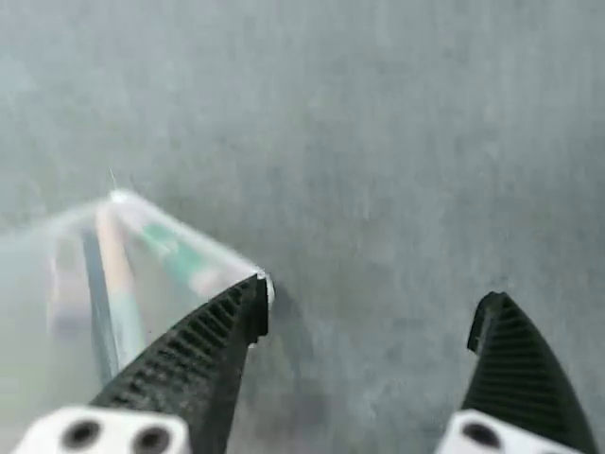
**Which sits closer to the camera, pixel (x=487, y=14) or pixel (x=569, y=431), in this frame?**
pixel (x=569, y=431)

**How far away does pixel (x=285, y=57) sit from the point where this was shot?**
~297 millimeters

**Looking at this photo, what's the depth of pixel (x=340, y=113)?**
~286 millimeters

**How far into the scene is pixel (x=115, y=318), counting from the camera?**
~270 millimeters

**Report the depth value at pixel (x=57, y=372).**
~271 millimeters

**Find the distance between pixel (x=569, y=431) and pixel (x=285, y=57).**
~274 millimeters

**Tell me how far into the scene pixel (x=542, y=270) sits, measured from the camera.**
~256 millimeters

